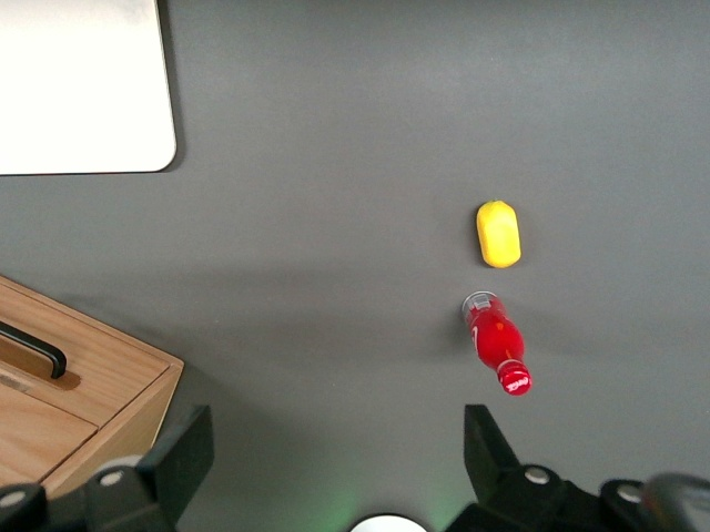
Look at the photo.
Q: Distance of point column 323, row 190 from the lens? Answer in centimeters.
A: 53.9
Q: Order point column 338, row 447 and the bottle @ column 496, row 344 by distance to the camera: which is closest?
A: bottle @ column 496, row 344
Q: Is point column 185, row 306 farther from the camera than point column 539, row 191, or is it the other way around?
A: point column 185, row 306
Q: Say the depth of point column 458, row 43. Answer in centimeters.
A: 48.2
Q: distance the bottle @ column 496, row 344 and point column 619, row 388
Answer in centimeters.
A: 27.2
